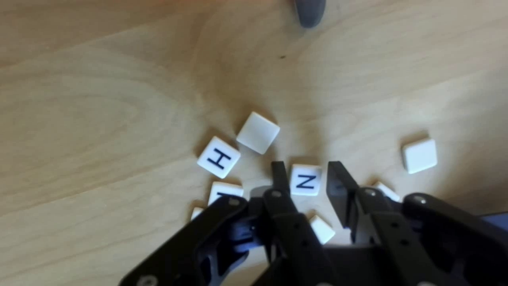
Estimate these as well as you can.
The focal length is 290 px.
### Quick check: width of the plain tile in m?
0.019 m

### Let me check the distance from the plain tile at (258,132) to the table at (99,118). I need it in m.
0.085 m

